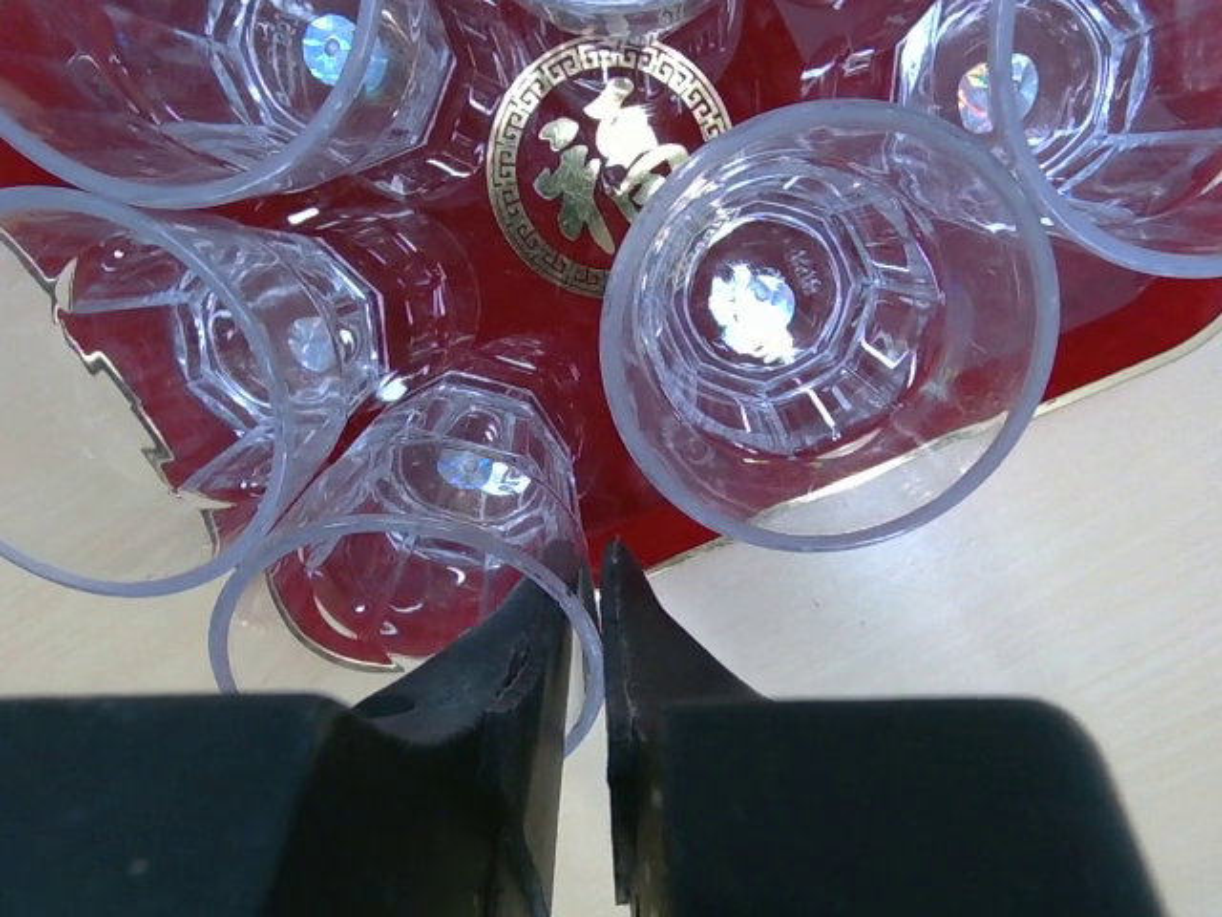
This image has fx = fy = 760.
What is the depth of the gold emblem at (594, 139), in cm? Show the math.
Actual size ≈ 5.2 cm
Endpoints: (513, 246), (666, 46)
Apparent size = √((666 - 513)² + (246 - 46)²) = 252 px
Depth = focal length × actual size / apparent size = 760 × 5.2 / 252 = 15.7 cm
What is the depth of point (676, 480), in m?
0.114
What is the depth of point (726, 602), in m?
0.200
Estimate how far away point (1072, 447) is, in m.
0.181
